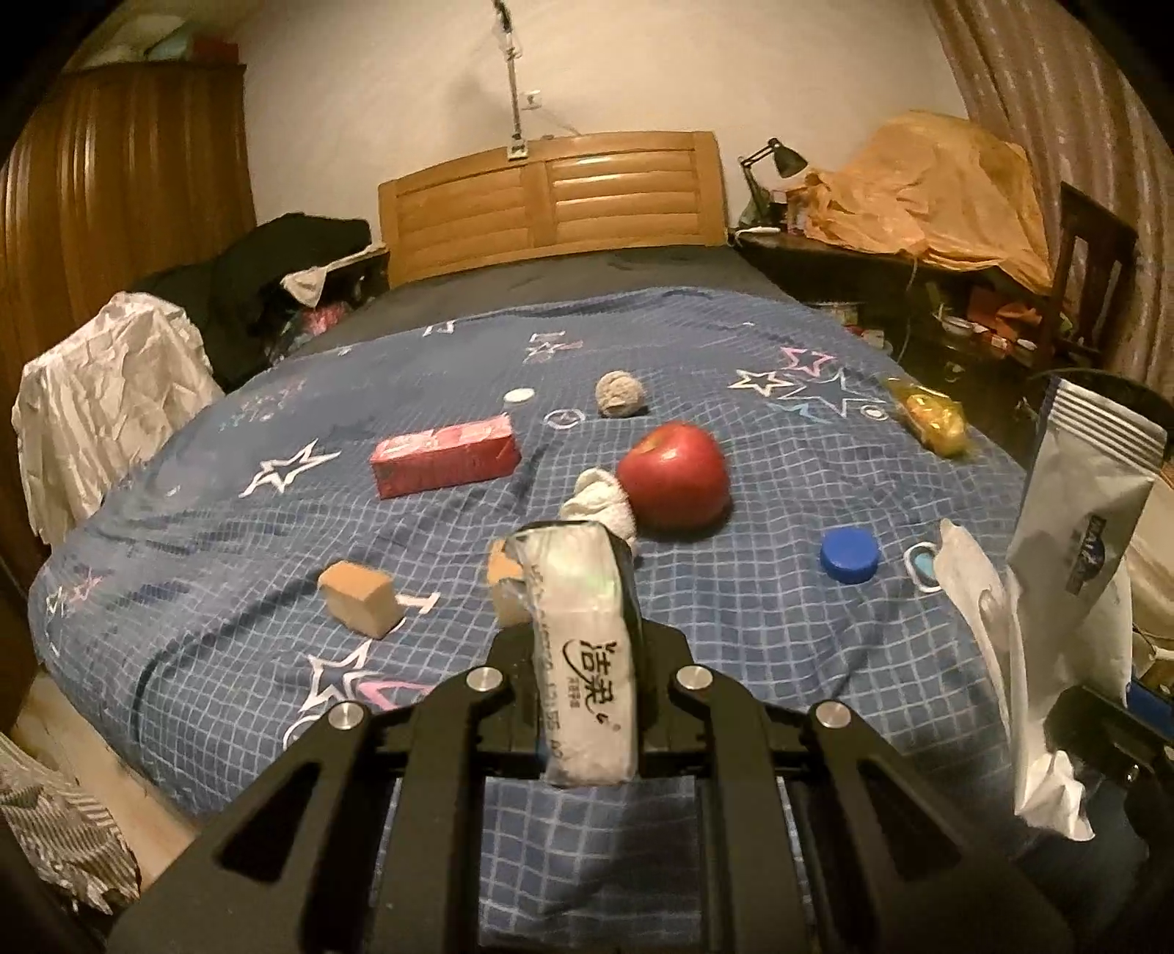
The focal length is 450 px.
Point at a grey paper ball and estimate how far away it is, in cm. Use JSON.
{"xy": [621, 393], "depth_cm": 45.9}
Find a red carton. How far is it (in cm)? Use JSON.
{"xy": [445, 456], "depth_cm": 37.6}
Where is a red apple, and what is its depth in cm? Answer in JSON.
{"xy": [676, 478], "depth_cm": 28.5}
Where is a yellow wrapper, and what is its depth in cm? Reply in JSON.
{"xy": [929, 415], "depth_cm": 33.0}
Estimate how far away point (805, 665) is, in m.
0.20
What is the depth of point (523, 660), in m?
0.08
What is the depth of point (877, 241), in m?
1.07
